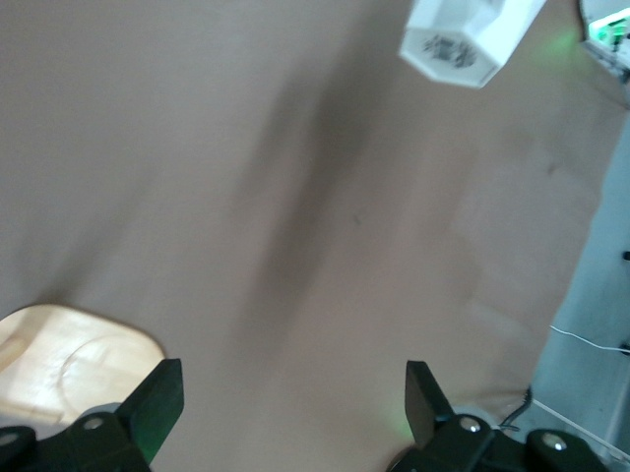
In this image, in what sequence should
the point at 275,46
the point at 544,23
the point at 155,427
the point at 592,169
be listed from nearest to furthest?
the point at 155,427, the point at 275,46, the point at 544,23, the point at 592,169

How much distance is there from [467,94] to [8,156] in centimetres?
71.9

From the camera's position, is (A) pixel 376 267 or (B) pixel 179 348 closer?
(B) pixel 179 348

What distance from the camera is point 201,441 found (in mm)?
560

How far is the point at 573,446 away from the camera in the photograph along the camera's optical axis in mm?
95

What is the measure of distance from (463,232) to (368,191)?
21.0 cm

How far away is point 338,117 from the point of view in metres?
0.615

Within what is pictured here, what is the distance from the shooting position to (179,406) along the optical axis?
149 mm

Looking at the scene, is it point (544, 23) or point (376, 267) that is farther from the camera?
point (544, 23)

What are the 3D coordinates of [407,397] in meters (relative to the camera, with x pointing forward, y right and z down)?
(0.150, 0.035, 0.062)

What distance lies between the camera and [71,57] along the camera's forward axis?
19.20 inches

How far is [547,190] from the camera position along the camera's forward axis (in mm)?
781

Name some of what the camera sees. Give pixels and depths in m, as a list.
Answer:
- cup (468, 37): 0.326 m

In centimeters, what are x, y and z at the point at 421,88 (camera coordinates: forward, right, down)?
(66.9, 18.3, -26.8)

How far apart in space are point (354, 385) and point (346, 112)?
1.497ft

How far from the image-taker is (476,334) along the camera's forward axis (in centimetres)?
73.1

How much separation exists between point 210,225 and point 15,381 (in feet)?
1.004

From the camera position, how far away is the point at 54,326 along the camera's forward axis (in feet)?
1.586
